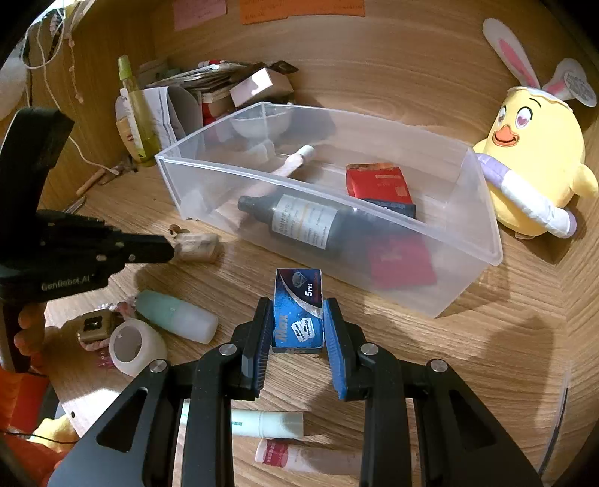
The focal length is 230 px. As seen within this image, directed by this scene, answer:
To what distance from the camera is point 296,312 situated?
4.72 inches

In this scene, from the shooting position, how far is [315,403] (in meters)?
0.110

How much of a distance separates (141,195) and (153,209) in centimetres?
5.9

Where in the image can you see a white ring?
(136, 348)

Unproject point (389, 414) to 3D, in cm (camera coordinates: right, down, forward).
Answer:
(2.5, 4.4, 4.7)

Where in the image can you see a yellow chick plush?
(535,169)

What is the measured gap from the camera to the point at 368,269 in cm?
13.8

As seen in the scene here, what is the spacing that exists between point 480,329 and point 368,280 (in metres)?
0.102

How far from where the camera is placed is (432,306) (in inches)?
5.11

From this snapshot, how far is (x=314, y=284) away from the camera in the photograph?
12.9cm

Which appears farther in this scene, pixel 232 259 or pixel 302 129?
pixel 302 129

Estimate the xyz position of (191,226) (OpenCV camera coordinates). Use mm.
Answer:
(-105, -23, 217)

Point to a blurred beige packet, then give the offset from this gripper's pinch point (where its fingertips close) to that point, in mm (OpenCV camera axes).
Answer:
(196,247), offset (-85, -38, 55)

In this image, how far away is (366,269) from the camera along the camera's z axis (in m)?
0.140

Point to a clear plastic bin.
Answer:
(330,198)

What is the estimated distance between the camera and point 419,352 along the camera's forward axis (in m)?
0.123

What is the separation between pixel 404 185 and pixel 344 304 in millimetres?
127

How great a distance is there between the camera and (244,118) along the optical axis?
9.35 inches

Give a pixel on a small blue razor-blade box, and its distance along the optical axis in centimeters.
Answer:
[299,318], 11.8 centimeters

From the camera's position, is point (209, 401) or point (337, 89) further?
point (337, 89)

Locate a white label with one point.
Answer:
(303,225)

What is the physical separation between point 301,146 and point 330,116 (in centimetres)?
6.0

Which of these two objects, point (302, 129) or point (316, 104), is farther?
point (316, 104)
